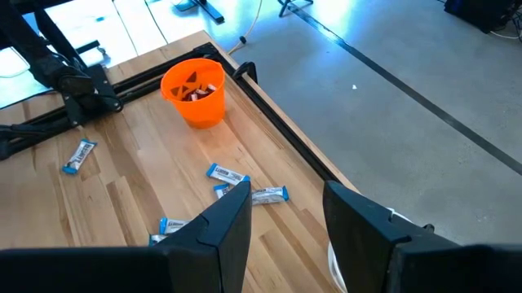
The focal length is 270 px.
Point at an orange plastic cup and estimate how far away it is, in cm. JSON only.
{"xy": [198, 72], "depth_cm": 67.4}
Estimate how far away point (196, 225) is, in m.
0.068
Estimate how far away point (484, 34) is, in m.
2.209
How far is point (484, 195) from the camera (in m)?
1.431
